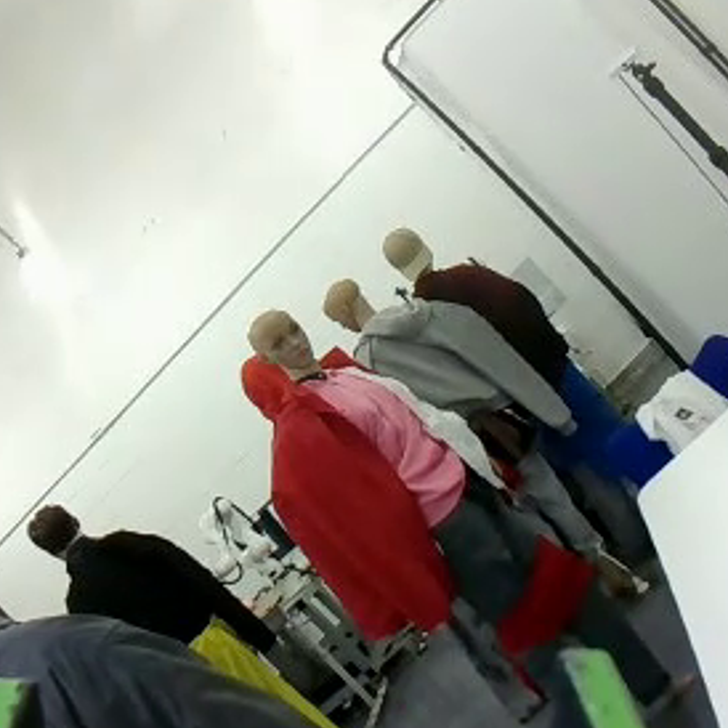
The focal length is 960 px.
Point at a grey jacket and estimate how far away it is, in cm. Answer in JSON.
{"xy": [437, 346], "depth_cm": 318.5}
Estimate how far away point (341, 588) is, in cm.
243.6
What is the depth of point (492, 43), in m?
3.317
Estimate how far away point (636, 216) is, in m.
3.296
